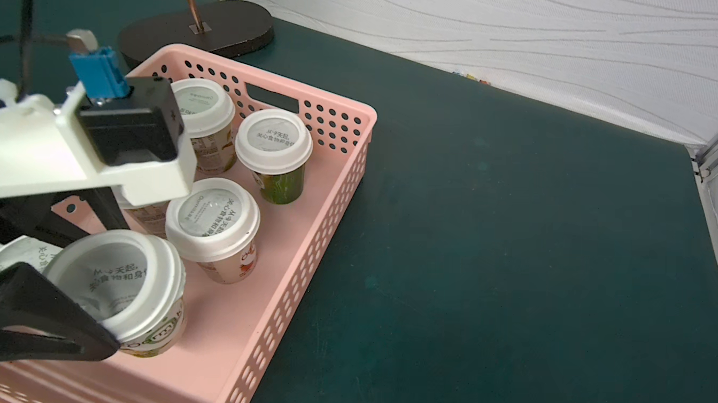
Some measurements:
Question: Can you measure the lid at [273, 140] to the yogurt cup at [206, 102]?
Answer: 85 mm.

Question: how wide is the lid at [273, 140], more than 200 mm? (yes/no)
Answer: No.

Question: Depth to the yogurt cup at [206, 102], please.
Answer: 371 mm.

